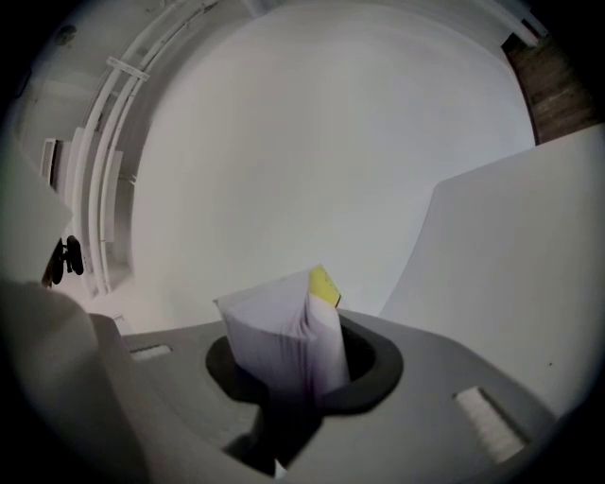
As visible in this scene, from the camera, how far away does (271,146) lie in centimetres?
46.5

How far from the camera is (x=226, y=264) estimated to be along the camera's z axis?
56.0 centimetres

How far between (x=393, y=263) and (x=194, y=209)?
787mm

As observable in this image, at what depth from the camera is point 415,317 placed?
0.421 m

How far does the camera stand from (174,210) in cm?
46.3

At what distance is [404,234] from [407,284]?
0.184 metres

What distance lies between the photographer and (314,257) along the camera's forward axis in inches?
20.08

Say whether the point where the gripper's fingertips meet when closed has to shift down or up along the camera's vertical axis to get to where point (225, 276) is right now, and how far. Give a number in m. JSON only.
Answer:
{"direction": "down", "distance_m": 0.115}

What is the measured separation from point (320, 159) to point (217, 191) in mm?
411

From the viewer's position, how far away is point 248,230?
20.89 inches

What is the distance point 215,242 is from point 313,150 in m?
0.523

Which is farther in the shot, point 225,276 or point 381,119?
point 225,276

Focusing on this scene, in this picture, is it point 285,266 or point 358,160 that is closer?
point 358,160

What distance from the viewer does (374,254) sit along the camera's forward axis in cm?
45.7

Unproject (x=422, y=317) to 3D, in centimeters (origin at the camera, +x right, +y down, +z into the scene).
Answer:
(43.1, 28.8, 39.6)

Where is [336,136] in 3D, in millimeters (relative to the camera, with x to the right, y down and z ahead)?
(109, -344, 420)

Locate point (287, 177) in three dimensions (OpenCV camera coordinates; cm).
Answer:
(-5.7, -21.6, 48.2)

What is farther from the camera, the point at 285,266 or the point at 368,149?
the point at 285,266

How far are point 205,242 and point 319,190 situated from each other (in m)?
0.511

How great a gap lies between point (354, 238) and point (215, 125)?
2.312ft

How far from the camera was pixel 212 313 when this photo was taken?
2.030 feet

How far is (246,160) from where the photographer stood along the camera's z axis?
48.0cm

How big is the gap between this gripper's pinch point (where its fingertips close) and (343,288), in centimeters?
44.6

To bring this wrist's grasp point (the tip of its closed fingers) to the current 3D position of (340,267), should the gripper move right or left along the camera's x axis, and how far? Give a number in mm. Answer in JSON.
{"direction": "right", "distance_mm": 137}

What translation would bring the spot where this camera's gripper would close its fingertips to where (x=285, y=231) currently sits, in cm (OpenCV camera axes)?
(-5.8, -7.9, 41.2)
